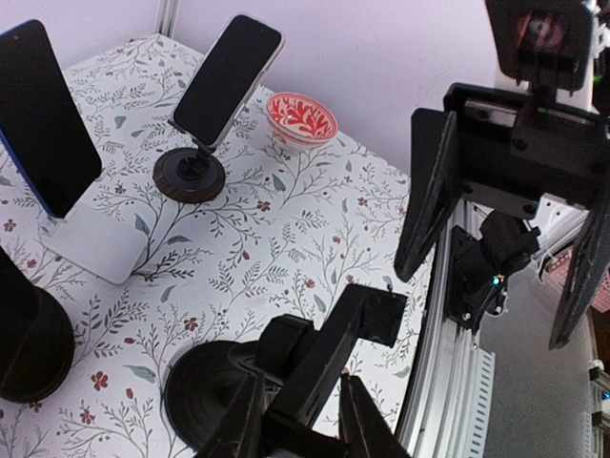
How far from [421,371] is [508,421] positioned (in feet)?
0.604

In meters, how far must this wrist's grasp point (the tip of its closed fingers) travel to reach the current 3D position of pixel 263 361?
0.016

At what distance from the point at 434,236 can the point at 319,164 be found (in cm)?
36.8

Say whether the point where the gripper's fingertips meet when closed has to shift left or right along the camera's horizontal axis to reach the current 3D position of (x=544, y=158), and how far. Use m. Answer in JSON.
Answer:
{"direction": "right", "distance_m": 0.111}

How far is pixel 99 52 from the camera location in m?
0.494

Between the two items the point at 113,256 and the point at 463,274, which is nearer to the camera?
the point at 113,256

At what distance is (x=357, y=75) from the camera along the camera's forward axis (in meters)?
0.555

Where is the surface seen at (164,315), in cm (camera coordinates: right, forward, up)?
(-13.2, 28.5, -8.7)

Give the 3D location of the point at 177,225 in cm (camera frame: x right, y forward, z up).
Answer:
(-14.0, 34.8, -0.1)

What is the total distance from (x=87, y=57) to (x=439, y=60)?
0.653 m

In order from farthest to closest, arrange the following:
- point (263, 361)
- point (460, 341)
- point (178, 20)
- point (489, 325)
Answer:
point (178, 20) > point (489, 325) > point (460, 341) > point (263, 361)

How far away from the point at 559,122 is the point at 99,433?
371 millimetres

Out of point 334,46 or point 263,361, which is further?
point 334,46

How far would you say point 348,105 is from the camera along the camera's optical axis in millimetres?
599

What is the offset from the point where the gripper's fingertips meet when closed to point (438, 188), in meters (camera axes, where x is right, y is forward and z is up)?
(0.062, 0.046, 0.068)

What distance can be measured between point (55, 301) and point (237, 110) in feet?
0.865

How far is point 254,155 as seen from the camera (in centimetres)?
46.3

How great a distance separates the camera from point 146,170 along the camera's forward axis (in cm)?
37.3

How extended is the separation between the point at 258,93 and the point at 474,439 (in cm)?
65.4

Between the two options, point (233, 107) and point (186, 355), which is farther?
point (233, 107)

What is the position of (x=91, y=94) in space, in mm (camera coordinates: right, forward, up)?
(-332, 412, 204)

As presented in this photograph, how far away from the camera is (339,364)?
0.101m

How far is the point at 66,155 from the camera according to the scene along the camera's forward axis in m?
0.205

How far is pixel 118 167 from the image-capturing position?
35.9 cm

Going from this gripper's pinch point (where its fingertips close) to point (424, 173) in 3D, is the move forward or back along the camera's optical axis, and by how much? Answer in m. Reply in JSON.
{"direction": "forward", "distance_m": 0.044}

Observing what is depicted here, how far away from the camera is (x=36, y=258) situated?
0.838 feet

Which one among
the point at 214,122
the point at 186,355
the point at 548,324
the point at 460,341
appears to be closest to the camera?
the point at 186,355
